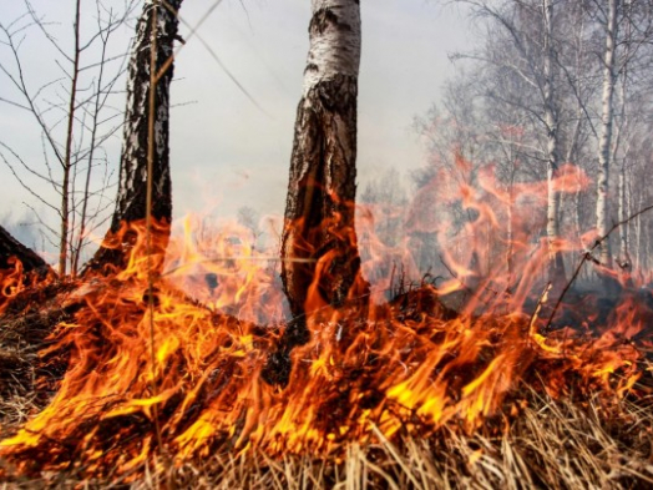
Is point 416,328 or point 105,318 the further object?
point 105,318

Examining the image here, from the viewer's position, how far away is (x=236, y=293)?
9.61 feet

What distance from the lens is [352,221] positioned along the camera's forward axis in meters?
2.59

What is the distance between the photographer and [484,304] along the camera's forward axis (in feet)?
9.09

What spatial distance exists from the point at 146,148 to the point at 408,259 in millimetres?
2751

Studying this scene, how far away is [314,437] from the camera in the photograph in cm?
164

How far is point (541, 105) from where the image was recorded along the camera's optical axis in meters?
10.7

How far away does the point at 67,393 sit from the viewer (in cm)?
240

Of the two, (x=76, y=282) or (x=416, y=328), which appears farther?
(x=76, y=282)

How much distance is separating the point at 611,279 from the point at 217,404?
38.7 feet

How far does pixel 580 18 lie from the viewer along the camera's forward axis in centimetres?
1090

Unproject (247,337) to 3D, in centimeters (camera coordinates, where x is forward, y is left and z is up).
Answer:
(250, 44, -52)

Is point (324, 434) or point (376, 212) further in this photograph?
point (376, 212)

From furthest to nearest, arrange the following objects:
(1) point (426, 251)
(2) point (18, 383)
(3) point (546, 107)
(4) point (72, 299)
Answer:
(1) point (426, 251)
(3) point (546, 107)
(4) point (72, 299)
(2) point (18, 383)

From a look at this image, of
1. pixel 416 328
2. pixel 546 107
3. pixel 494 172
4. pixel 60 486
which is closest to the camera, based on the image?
pixel 60 486

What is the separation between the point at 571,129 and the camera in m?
16.1

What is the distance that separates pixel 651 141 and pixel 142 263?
19.8 metres

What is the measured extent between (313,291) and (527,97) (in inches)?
595

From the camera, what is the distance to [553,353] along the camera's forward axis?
1929 mm

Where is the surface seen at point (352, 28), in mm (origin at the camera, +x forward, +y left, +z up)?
(2607, -162, 1314)

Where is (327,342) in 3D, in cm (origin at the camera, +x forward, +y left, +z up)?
(211, -1, -48)

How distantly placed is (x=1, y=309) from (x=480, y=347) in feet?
11.3

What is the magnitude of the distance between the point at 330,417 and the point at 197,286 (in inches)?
83.3
